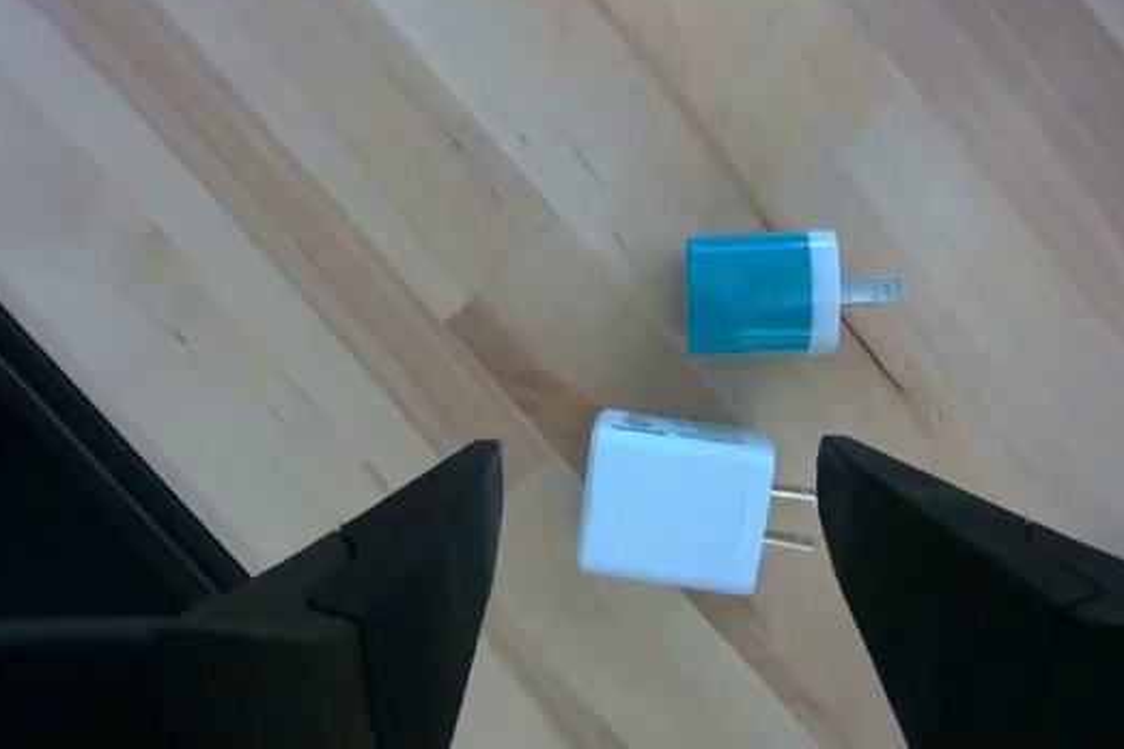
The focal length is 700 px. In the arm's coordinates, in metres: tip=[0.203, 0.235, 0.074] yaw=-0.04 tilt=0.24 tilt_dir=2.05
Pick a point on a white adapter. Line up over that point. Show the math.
White adapter: pixel (681, 472)
Where the gripper would land: (684, 377)
Error right in the image ≈ 0.001 m
Error up in the image ≈ -0.018 m
Image right, in the arm's axes = (cos(yaw), sin(yaw)) = (cos(-0.04), sin(-0.04)) = (0.999, -0.040)
Image up, in the arm's axes = (-sin(yaw), cos(yaw)) = (0.040, 0.999)
Move = error right × image right + error up × image up = 0.001 × (0.999, -0.040) + (-0.018) × (0.040, 0.999) = (0.000, -0.018) m
Goal = tip + move = (0.203, 0.235) + (0.000, -0.018) = (0.203, 0.217) m
Length of the move = √(0.000² + (-0.018)²) = 0.018 m
Lined up before moving (within 0.02 m)? 0.018 < 0.02, so yes
